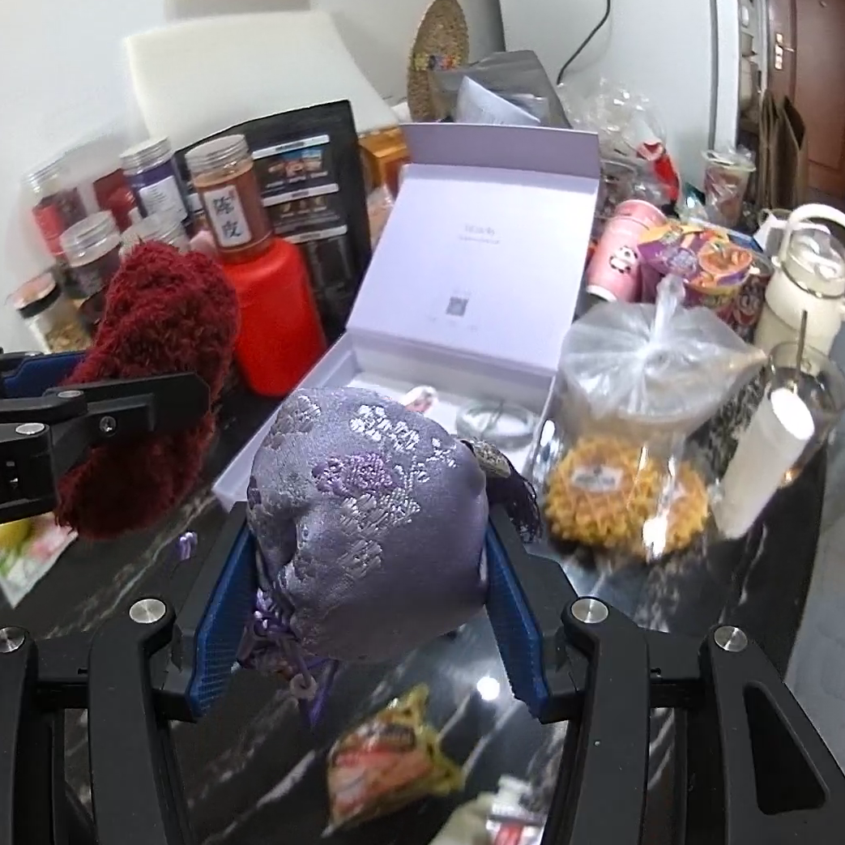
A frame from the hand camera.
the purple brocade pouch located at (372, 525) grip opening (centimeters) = 5.0
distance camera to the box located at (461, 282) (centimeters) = 47.6
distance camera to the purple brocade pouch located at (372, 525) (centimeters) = 9.0
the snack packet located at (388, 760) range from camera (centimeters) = 22.6
